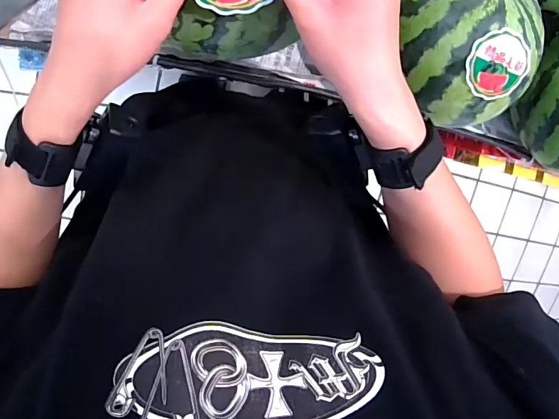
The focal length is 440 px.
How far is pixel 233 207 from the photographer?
12.12 inches

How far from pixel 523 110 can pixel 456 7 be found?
0.223 m

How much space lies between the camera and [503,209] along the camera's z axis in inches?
65.90

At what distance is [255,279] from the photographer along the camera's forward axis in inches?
10.14

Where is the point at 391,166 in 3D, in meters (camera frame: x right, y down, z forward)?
(0.077, -0.029, 0.293)

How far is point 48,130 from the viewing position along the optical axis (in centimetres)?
24.1

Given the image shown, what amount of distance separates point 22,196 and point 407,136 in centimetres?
26.3

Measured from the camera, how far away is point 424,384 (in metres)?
0.203

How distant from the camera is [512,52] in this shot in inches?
12.62

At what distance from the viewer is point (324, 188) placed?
14.27 inches

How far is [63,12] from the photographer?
225 mm

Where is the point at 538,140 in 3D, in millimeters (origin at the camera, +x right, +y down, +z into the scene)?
(313, -81, 454)

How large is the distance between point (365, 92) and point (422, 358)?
6.33 inches

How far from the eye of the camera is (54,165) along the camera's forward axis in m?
0.256

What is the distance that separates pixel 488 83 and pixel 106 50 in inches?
12.04

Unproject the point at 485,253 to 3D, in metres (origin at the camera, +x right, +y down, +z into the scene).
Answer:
(0.177, 0.038, 0.345)
